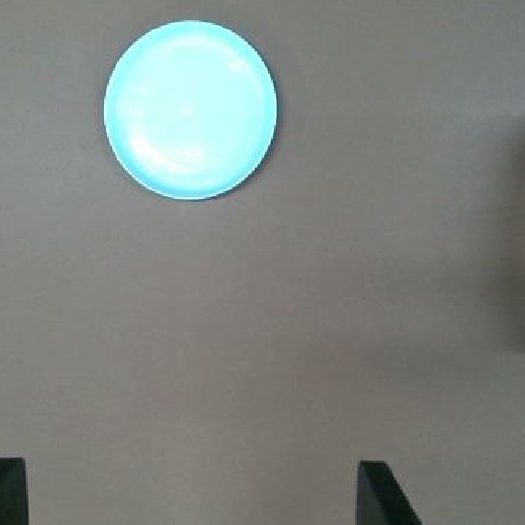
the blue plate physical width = 19 cm
